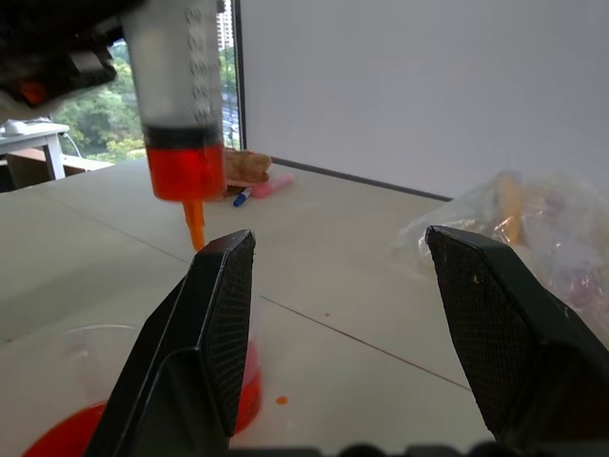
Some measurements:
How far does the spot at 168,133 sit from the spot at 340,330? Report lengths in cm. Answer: roughly 25.5 cm
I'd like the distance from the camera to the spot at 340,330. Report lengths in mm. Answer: roughly 361 mm
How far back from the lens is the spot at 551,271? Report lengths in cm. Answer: roughly 32.5 cm
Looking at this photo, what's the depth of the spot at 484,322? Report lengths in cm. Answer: roughly 7.2 cm
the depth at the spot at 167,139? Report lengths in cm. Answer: roughly 17.8 cm
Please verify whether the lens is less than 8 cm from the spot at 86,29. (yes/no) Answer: no
